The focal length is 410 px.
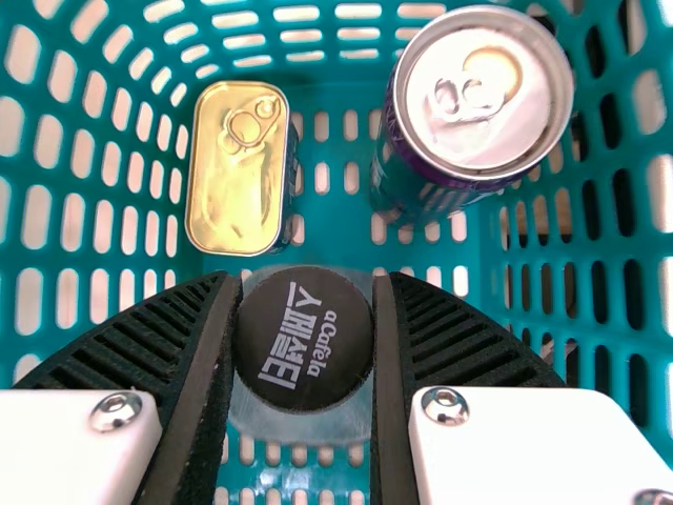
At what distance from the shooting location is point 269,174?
236mm

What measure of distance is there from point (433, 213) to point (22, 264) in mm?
172

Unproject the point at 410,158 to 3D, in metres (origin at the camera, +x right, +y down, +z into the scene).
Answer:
(0.024, -0.029, 0.134)

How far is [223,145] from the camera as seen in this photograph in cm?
23.9

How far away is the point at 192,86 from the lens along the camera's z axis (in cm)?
26.4

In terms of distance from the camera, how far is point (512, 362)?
0.278 ft

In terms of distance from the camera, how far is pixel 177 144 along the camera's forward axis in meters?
0.266

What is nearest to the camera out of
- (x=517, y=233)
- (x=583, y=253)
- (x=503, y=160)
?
(x=503, y=160)

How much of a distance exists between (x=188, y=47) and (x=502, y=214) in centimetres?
21.2

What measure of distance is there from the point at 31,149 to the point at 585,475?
8.07 inches

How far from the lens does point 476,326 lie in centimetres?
9.6

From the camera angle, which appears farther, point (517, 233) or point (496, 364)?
point (517, 233)

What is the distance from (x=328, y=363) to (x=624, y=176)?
5.16 inches

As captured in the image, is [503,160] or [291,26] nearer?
[503,160]

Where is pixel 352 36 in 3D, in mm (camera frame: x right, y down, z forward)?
(10, -125, 242)

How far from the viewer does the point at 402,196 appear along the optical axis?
18.2cm

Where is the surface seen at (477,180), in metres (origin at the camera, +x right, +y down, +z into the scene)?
(0.045, -0.021, 0.129)

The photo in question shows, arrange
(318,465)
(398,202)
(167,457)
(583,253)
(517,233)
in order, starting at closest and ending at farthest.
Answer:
(167,457) → (583,253) → (398,202) → (517,233) → (318,465)

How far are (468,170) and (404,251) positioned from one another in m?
0.152

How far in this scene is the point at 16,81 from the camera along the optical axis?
161 millimetres

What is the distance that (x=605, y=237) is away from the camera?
0.159 m

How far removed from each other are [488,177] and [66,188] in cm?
17.6

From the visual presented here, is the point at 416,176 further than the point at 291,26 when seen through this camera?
No
